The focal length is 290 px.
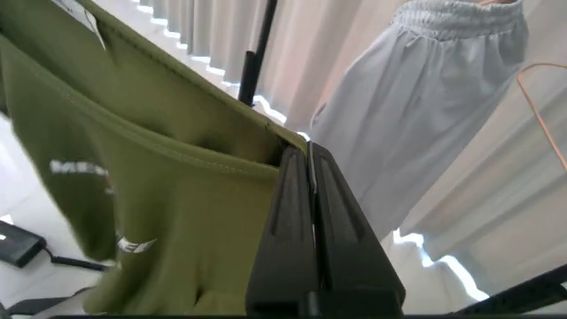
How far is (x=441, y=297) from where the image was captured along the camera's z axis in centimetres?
121.3

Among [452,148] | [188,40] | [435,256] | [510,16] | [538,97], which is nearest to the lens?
[510,16]

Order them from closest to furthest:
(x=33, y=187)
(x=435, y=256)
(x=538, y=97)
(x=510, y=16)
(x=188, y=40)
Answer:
(x=510, y=16) < (x=538, y=97) < (x=33, y=187) < (x=435, y=256) < (x=188, y=40)

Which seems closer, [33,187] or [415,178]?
[415,178]

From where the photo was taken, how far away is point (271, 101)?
69.42 inches

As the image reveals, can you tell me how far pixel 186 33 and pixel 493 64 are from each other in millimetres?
1899

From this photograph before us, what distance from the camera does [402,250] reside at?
132.6cm

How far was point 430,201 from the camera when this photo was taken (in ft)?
4.189

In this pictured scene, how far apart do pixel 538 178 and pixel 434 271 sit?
23.37 inches

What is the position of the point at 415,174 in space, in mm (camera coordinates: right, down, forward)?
(283, 34, 605)

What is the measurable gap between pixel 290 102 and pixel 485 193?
1.031 metres

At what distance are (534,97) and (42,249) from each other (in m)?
1.636

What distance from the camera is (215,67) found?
6.278ft

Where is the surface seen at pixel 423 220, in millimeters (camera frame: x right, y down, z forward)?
(656, 288, 1319)

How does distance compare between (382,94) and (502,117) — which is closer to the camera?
(382,94)

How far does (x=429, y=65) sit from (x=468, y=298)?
1.301 m

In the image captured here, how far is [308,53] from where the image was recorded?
1.399 metres

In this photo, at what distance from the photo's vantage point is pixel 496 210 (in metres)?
1.073

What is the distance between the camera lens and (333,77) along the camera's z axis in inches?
55.39

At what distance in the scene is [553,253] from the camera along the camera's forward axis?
3.355 feet

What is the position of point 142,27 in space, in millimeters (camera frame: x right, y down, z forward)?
(-1004, -938, 2024)

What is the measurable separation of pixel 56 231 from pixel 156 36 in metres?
1.496

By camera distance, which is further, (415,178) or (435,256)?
(435,256)
